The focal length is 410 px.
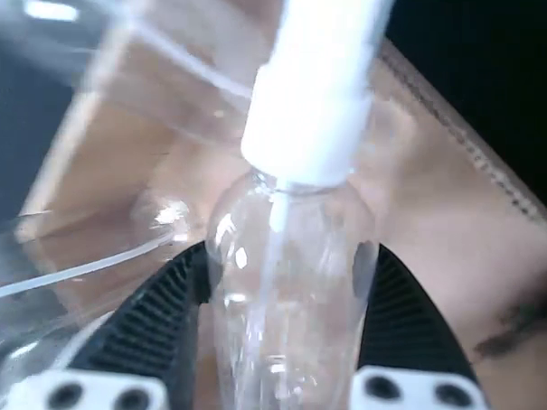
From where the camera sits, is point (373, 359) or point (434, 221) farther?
point (434, 221)

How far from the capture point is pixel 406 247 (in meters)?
0.142

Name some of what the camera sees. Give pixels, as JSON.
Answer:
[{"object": "clear bottle", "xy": [297, 212]}]

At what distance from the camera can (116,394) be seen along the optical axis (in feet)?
0.250

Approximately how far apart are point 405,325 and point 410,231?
0.170 ft

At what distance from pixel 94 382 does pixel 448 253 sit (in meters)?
0.110

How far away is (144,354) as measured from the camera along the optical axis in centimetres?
8.8

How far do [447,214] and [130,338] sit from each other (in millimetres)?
101

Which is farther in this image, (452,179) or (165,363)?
(452,179)

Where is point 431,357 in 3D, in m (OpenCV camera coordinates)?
(0.033, 0.032, 0.086)

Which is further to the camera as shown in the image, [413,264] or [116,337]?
[413,264]

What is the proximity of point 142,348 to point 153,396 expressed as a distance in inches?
0.59

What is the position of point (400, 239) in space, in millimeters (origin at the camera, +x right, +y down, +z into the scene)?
(45, 12, 143)

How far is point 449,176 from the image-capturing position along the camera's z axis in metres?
0.130

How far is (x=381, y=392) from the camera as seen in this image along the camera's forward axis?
0.079 meters

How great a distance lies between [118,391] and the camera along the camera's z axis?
77 millimetres

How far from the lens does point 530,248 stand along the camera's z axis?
0.122 metres

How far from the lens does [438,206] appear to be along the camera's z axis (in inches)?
5.27
